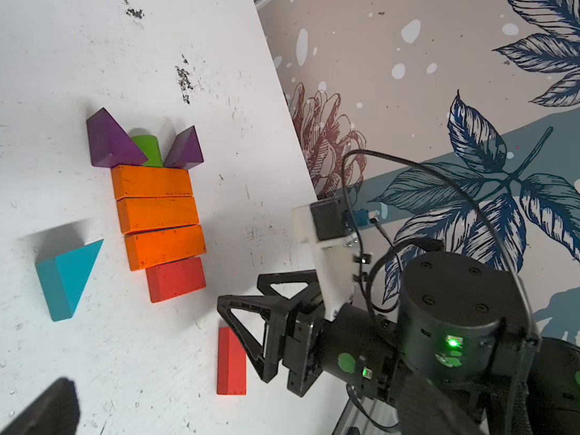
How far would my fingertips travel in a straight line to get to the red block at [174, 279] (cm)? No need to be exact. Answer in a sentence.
The gap between the jaw tips and the red block at [174, 279] is about 25 cm.
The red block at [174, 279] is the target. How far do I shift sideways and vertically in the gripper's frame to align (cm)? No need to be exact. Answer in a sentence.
The sideways and vertical offset from the gripper's axis to the red block at [174, 279] is 6 cm to the left and 14 cm down.
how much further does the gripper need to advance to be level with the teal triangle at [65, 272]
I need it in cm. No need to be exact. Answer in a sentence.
The remaining forward travel before the fingers are even with the teal triangle at [65, 272] is 13 cm.
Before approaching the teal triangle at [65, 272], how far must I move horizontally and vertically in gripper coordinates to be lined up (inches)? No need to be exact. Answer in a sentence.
In the gripper frame, pointing the fingers straight at the teal triangle at [65, 272] calls for a shift of 5 in to the left and 3 in down.
